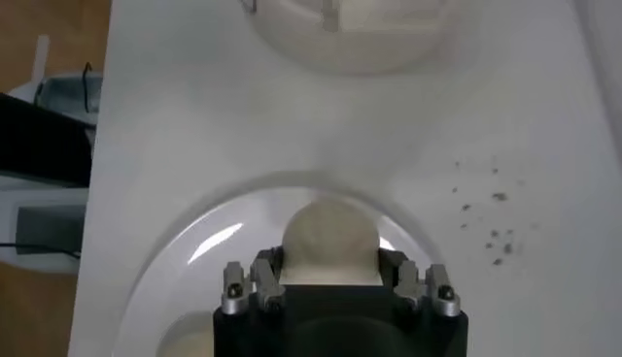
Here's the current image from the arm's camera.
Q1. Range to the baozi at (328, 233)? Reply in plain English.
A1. The depth of the baozi at (328, 233) is 0.227 m.

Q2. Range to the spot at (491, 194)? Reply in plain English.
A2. The depth of the spot at (491, 194) is 0.355 m.

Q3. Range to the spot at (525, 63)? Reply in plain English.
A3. The depth of the spot at (525, 63) is 0.396 m.

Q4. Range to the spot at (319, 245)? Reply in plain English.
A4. The depth of the spot at (319, 245) is 0.225 m.

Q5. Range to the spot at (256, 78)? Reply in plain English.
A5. The depth of the spot at (256, 78) is 0.379 m.

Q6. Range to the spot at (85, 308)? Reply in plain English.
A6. The depth of the spot at (85, 308) is 0.313 m.

